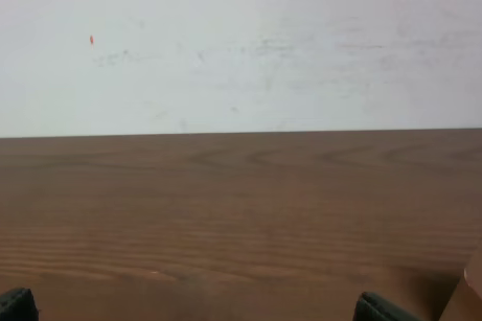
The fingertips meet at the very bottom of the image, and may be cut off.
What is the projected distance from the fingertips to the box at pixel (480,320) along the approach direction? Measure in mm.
Close to 92 millimeters.
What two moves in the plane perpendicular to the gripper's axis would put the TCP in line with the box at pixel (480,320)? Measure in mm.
It's 191 millimeters to the right and 104 millimeters down.
